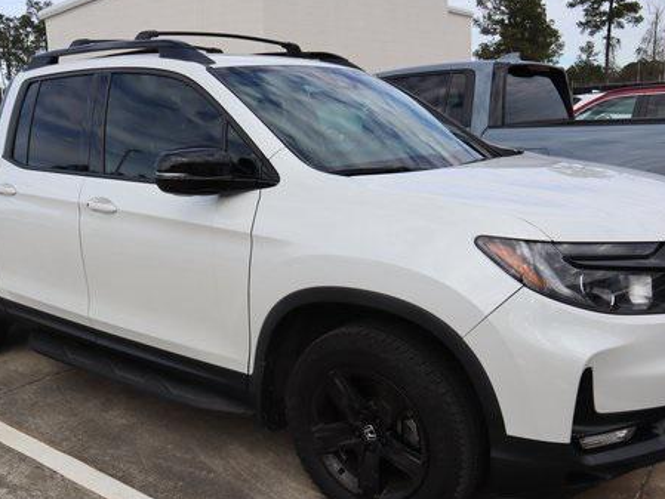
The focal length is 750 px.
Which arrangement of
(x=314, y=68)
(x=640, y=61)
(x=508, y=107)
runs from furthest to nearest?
(x=640, y=61) → (x=508, y=107) → (x=314, y=68)

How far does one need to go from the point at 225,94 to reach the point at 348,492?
1.73m

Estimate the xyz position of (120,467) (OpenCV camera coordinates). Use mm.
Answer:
(-996, 1023, 3440)

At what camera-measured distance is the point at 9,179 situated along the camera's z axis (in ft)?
13.6

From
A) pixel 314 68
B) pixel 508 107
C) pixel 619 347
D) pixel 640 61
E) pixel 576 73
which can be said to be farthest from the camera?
pixel 576 73

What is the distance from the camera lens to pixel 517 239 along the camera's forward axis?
7.94ft

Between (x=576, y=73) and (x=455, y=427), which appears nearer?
(x=455, y=427)

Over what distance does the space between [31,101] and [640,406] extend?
352 centimetres

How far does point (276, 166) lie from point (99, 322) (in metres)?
1.37

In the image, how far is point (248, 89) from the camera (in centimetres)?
327

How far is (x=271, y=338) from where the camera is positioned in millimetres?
2980

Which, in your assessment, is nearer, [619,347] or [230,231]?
[619,347]

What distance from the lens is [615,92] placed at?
9.39 meters

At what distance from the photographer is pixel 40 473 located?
3390 millimetres

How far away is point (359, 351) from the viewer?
8.80ft

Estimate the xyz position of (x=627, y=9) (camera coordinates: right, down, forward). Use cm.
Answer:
(2081, -1695, 5439)

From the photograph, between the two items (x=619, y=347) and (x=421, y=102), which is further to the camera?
(x=421, y=102)

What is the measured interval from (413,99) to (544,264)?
1958 millimetres

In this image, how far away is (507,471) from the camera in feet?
8.11

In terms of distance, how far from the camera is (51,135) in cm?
403

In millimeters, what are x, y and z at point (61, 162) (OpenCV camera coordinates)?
(-1434, -462, 3909)

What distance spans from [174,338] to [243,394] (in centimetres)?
44

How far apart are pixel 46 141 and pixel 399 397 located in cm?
253
